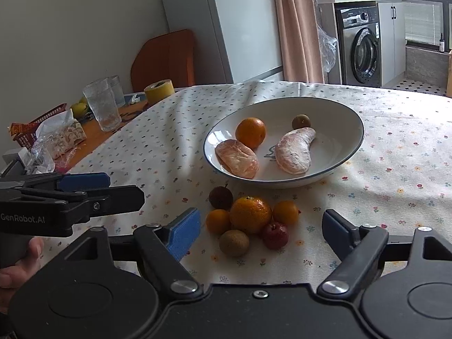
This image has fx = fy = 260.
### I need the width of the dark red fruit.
A gripper closing on the dark red fruit needs an opening of about 25 millimeters.

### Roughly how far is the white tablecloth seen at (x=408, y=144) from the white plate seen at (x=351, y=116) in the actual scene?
The white plate lies at a distance from the white tablecloth of about 90 millimeters.

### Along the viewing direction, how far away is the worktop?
From the lens, the worktop is about 250 millimeters away.

